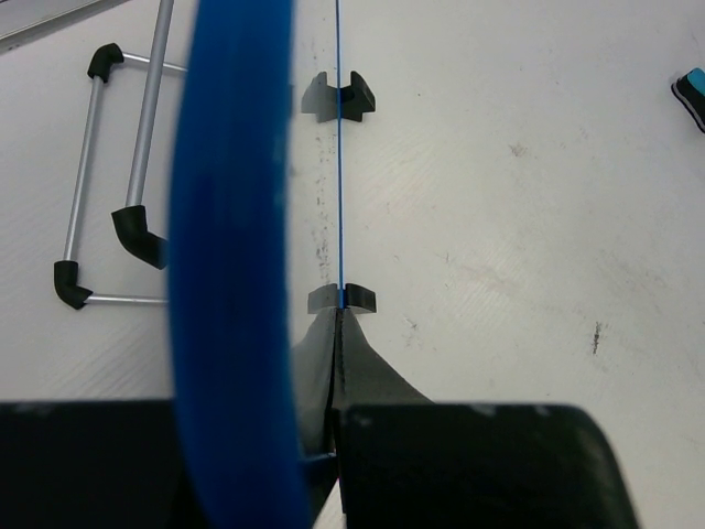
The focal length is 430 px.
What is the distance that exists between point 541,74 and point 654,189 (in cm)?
16.5

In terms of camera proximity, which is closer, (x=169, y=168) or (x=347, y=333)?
(x=347, y=333)

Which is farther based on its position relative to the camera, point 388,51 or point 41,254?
point 388,51

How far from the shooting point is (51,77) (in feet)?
0.823

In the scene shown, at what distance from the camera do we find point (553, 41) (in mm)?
440

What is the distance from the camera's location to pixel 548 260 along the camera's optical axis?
356 mm

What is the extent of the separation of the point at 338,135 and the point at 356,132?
1.4 centimetres

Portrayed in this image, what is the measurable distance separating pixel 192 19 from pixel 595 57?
410 millimetres

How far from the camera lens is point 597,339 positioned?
0.352 meters

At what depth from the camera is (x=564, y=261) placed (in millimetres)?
362

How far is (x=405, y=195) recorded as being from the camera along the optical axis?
32.1cm

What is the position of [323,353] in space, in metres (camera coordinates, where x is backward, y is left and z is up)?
(-0.101, 0.006, -0.019)

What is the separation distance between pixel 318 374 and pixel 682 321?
441 millimetres

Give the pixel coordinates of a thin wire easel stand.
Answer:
(85, 165)

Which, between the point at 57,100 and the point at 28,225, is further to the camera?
the point at 57,100

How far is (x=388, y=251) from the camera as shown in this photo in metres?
0.302

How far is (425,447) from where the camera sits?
0.030 metres

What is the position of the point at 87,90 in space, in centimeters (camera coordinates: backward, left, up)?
(-25.7, 15.7, 10.7)
